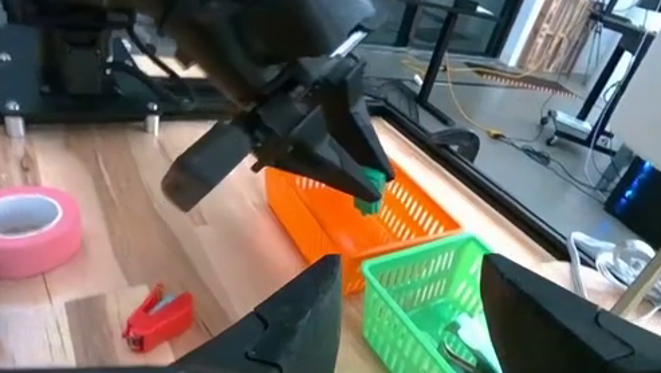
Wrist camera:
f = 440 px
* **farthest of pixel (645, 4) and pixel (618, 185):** pixel (645, 4)
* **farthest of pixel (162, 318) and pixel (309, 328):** pixel (162, 318)
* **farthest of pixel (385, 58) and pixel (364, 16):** pixel (385, 58)
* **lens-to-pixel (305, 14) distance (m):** 0.21
